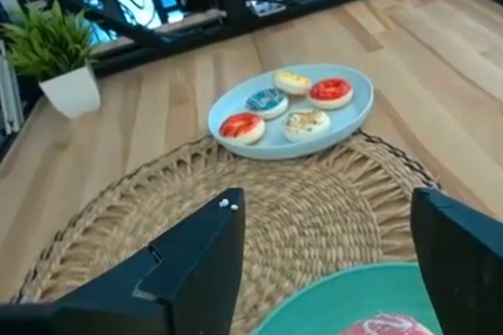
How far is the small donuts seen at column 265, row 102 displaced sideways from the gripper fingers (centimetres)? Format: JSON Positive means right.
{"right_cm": -4.2}

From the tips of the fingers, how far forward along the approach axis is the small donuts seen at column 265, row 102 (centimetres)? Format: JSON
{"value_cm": 40.0}

